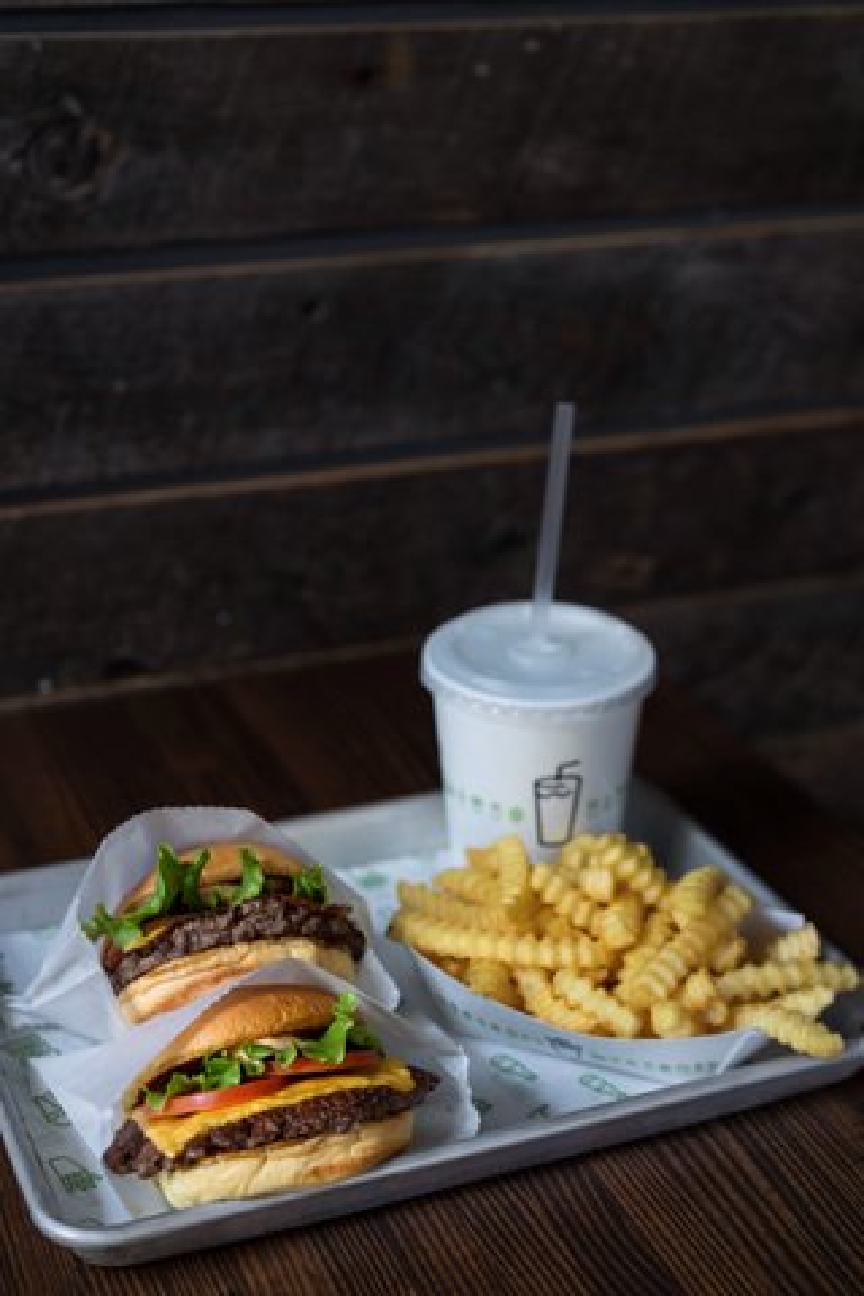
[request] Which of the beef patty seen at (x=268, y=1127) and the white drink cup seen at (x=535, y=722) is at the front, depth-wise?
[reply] The beef patty.
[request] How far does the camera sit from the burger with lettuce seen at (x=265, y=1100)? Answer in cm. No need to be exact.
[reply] Around 93 centimeters.
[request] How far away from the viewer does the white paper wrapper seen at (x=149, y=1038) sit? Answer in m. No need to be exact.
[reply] Around 0.96 meters.
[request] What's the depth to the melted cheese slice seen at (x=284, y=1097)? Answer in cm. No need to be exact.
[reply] Around 93 centimeters.
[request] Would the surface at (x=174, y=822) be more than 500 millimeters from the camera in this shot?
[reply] Yes.
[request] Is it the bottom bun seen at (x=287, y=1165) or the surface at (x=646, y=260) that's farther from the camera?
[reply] The surface at (x=646, y=260).
